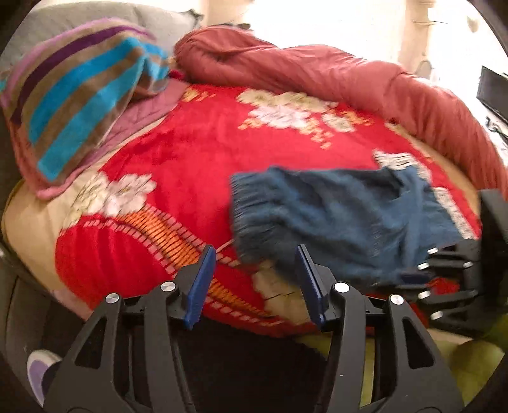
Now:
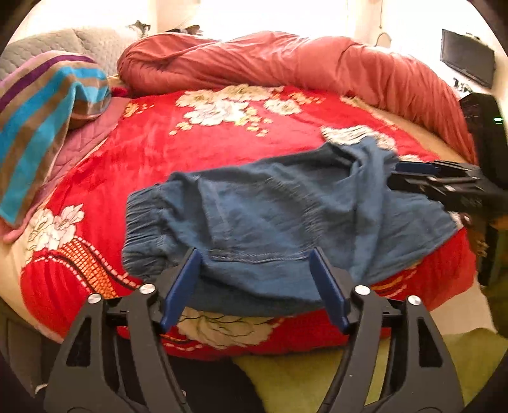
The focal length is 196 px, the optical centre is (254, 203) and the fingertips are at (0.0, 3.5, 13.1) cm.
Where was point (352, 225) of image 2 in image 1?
[402, 240]
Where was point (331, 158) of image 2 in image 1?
[386, 180]
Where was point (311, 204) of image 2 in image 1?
[377, 217]
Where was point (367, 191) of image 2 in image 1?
[411, 213]
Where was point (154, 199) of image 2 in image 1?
[264, 183]
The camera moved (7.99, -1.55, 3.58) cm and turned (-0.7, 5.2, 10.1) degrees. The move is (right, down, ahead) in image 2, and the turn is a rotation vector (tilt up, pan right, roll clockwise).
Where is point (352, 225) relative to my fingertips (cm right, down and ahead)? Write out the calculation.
In image 1: (402, 240)
Lens distortion: too large to triangulate
Estimated depth ≈ 19.6 cm
Right of the camera ≈ 10.8 cm
Down from the camera ≈ 2.4 cm
From the fingertips = (right, down, depth) − fingertips = (10.8, 2.4, 19.6) − (0.0, 3.5, 13.1) = (10.8, -1.1, 6.5) cm
Between the fingers? no
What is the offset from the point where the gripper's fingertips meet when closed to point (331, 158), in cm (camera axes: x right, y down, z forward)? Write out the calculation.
In image 1: (386, 180)
Lens distortion: too large to triangulate
Estimated depth ≈ 25.8 cm
Right of the camera ≈ 11.0 cm
Down from the camera ≈ -6.4 cm
From the fingertips = (right, down, depth) − fingertips = (11.0, -6.4, 25.8) − (0.0, 3.5, 13.1) = (11.0, -9.9, 12.7) cm
Between the fingers? no
